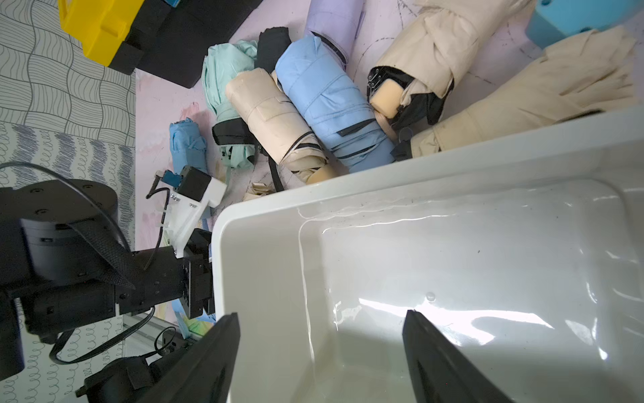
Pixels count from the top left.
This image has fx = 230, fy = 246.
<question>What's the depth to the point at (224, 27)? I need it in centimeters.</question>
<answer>38.4 cm</answer>
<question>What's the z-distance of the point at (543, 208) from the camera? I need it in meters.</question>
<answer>0.194 m</answer>
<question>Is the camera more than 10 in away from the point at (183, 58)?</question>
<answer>yep</answer>
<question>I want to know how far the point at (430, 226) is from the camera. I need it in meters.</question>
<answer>0.239 m</answer>
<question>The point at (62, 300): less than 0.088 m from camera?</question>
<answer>nope</answer>
